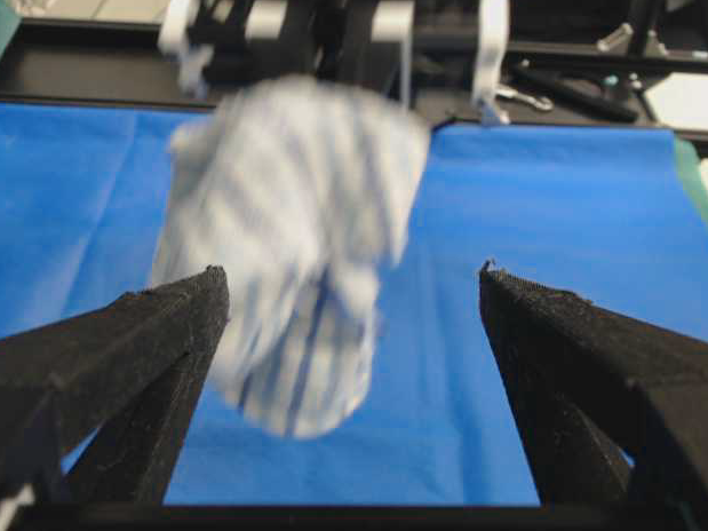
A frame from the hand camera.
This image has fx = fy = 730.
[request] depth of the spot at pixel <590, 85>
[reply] about 0.816 metres
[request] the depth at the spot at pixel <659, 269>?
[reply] about 0.571 metres
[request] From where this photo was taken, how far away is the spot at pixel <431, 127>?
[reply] about 0.692 metres
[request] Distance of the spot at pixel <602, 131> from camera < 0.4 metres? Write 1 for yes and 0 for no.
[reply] 0
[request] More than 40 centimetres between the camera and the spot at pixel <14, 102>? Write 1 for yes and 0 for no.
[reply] 1
